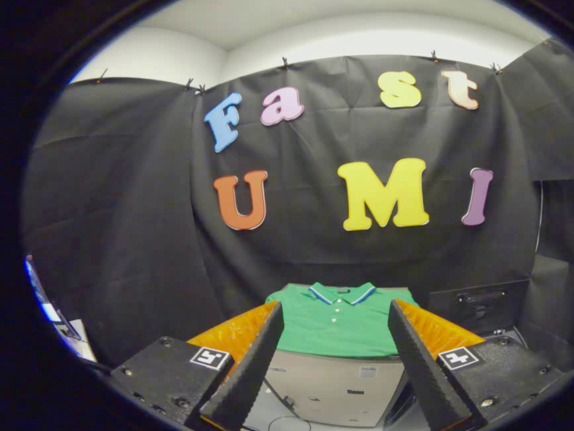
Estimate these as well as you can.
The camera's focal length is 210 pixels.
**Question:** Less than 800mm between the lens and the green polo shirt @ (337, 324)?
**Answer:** yes

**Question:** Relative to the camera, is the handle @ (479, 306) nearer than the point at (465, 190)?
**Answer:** yes

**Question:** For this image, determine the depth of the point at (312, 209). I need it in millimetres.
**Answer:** 913mm

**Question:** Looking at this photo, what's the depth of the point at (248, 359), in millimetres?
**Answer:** 73mm

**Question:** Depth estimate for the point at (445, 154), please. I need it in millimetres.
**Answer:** 658mm

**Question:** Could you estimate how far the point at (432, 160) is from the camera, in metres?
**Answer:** 0.688m

